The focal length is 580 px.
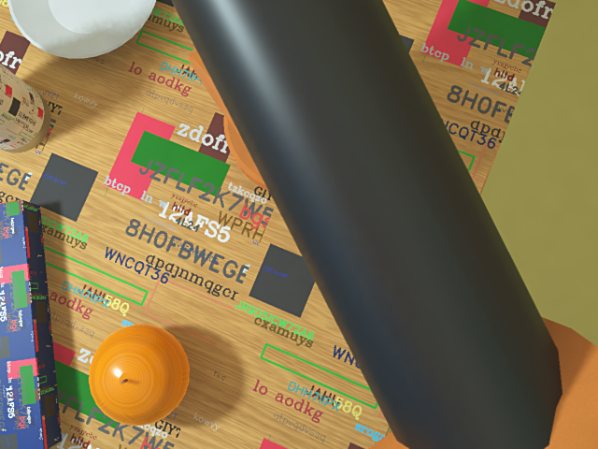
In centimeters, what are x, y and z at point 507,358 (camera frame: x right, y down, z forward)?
(7.4, 4.8, 21.2)

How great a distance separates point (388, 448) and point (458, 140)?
1.188ft

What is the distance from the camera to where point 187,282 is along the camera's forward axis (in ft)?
1.75

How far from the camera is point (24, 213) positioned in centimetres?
50.8

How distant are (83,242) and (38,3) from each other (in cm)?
24.2

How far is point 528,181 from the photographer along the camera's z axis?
49.26 inches

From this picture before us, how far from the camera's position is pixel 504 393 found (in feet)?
0.69

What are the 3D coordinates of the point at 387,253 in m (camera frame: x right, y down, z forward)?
(0.031, 0.010, 0.209)

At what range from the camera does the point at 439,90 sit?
1.811ft

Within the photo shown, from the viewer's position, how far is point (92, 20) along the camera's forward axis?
56.1 cm

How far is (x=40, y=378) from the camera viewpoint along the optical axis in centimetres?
49.2

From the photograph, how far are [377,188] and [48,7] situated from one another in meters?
0.49

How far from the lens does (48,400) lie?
0.50 meters

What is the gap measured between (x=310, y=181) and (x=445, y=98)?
0.38 meters

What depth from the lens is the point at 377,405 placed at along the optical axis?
51.8 cm

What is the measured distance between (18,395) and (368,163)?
42.1 cm

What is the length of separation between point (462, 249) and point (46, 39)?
0.49 meters

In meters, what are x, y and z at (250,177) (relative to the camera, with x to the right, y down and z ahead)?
(-0.043, -0.042, 0.517)
